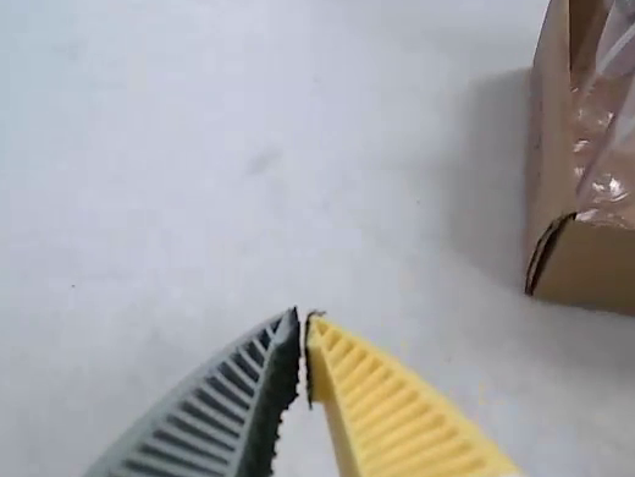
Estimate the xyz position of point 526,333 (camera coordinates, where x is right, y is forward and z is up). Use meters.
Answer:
(0.078, 0.202, -0.035)

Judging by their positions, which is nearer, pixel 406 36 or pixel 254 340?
pixel 254 340

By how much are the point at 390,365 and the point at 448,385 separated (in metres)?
0.092

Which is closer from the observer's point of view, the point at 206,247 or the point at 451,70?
the point at 206,247

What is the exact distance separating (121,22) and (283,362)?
31.4cm

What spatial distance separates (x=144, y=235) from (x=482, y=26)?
0.747 feet

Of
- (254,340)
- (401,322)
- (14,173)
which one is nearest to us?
(254,340)

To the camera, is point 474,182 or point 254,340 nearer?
point 254,340

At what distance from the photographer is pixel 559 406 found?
0.185 metres

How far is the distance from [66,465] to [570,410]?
0.170m

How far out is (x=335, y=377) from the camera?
0.359 feet

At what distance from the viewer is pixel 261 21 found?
345mm

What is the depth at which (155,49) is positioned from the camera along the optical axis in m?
0.335

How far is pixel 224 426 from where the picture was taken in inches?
3.67

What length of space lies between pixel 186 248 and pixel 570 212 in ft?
0.504

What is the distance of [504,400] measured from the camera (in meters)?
0.188

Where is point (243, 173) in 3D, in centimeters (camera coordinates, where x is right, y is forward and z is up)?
(-3.5, 26.5, 3.1)

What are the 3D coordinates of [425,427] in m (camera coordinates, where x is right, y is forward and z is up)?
(0.018, 0.094, -0.032)

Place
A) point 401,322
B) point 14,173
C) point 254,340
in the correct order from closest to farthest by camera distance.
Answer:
point 254,340, point 401,322, point 14,173

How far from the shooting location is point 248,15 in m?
0.351

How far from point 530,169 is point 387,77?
0.099 m

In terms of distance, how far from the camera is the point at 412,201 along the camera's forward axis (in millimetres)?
245

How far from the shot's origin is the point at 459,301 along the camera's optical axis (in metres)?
0.212
